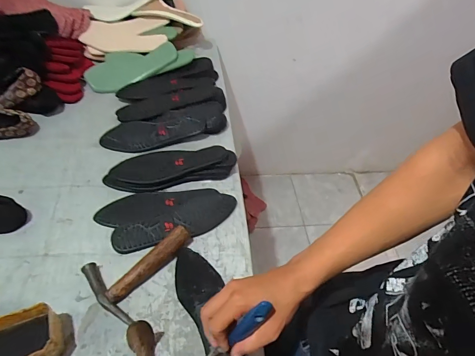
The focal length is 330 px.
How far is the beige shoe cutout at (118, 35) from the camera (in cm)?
90.1
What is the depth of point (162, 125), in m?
0.754
